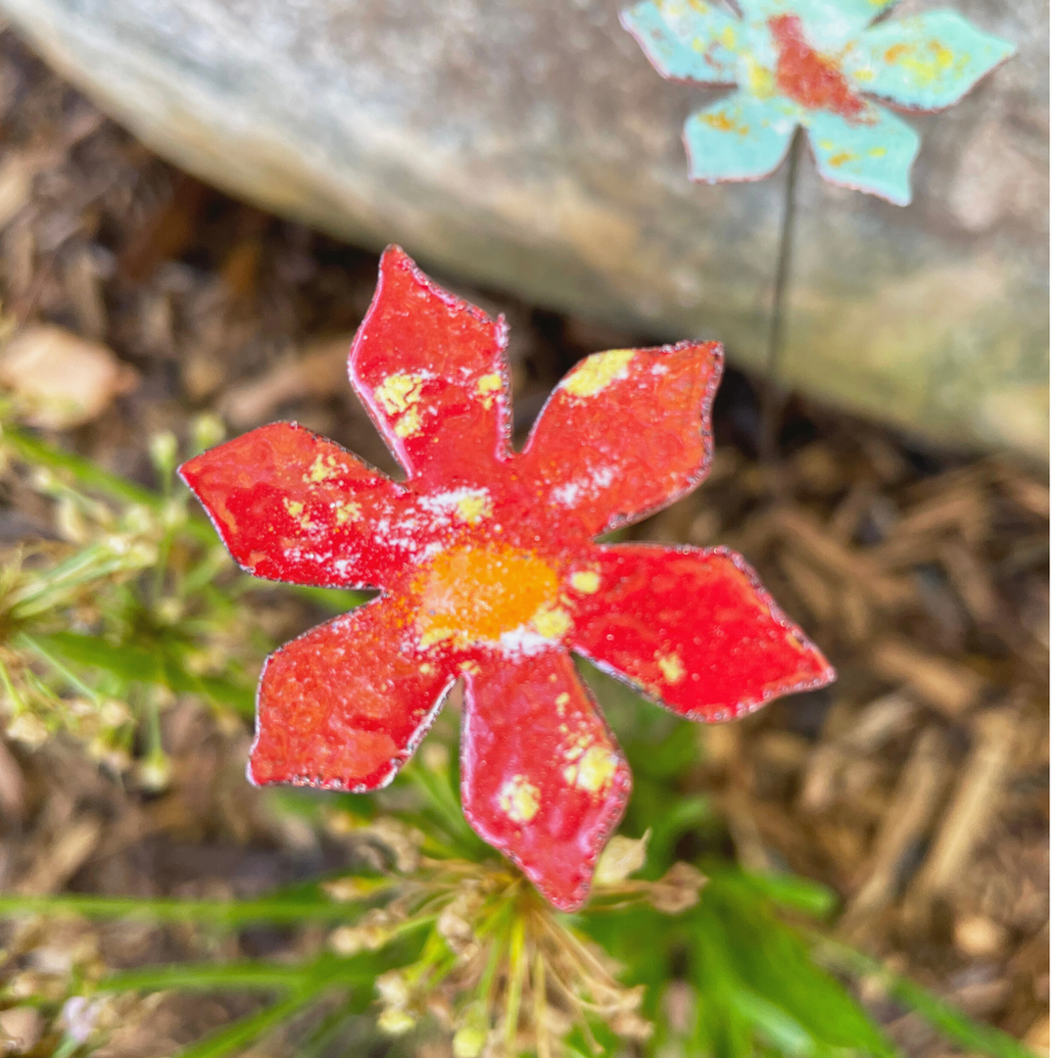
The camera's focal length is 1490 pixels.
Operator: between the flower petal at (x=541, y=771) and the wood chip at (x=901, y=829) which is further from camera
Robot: The wood chip
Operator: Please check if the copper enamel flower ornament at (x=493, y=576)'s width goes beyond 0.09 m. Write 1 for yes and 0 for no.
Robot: 0
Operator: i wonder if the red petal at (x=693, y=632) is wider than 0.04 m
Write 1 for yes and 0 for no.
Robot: 0
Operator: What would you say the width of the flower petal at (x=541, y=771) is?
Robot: 0.017 m
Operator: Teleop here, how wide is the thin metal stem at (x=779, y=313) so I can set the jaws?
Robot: 0.002 m
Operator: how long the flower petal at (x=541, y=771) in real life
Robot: 0.027 m
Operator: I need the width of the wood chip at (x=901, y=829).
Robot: 0.008 m
